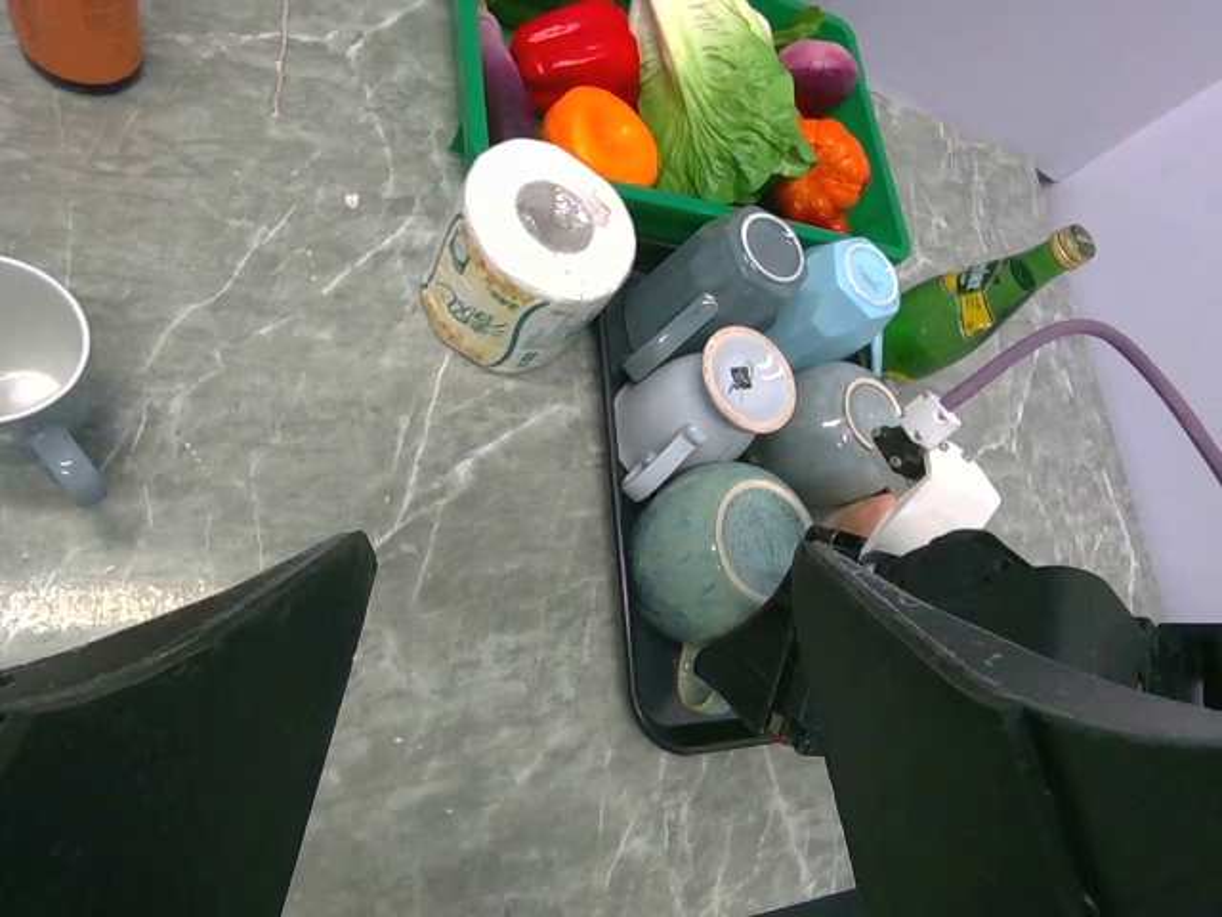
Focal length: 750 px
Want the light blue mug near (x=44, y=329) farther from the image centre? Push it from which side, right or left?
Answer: right
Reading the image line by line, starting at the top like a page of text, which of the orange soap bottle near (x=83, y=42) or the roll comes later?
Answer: the roll
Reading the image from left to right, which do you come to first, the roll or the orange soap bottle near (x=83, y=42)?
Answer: the orange soap bottle
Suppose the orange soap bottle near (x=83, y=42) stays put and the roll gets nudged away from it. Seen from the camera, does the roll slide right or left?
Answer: right
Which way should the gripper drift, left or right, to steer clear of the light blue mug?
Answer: right
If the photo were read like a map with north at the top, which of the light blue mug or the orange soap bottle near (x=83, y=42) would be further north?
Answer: the orange soap bottle
